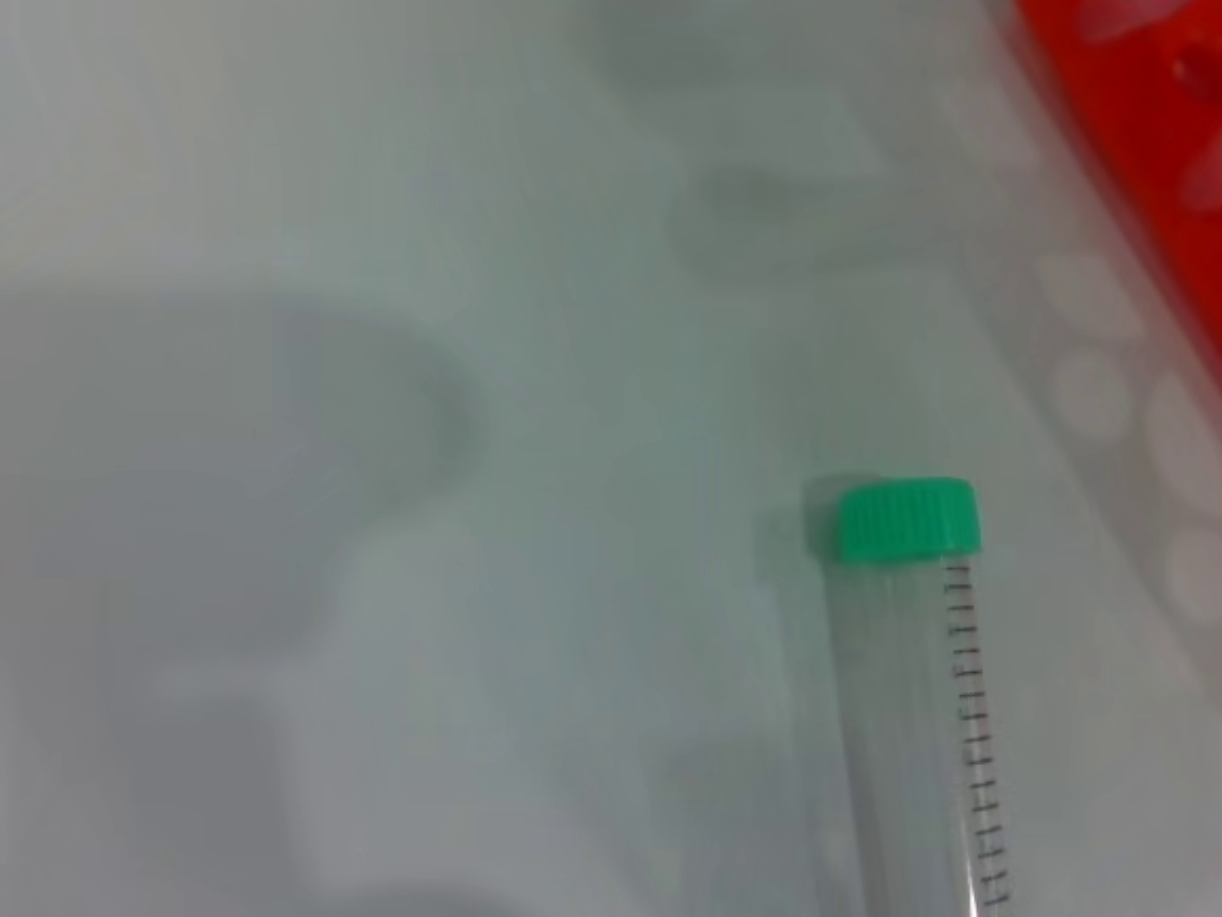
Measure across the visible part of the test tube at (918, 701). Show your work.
Actual size ≈ 2.2 cm
Edges: (842, 708), (986, 695)
Apparent size = sqrt((986 - 842)^2 + (708 - 695)^2) = 145 px
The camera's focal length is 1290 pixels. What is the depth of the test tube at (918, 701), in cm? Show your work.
Distance from the camera = focal length * actual size / apparent size = 1290 * 2.2 / 145 = 19.6 cm
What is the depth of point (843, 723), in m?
0.18
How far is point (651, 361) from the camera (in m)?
0.19
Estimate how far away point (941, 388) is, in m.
0.20
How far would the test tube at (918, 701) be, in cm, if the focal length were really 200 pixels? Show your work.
Distance from the camera = focal length * actual size / apparent size = 200 * 2.2 / 145 = 3.0 cm
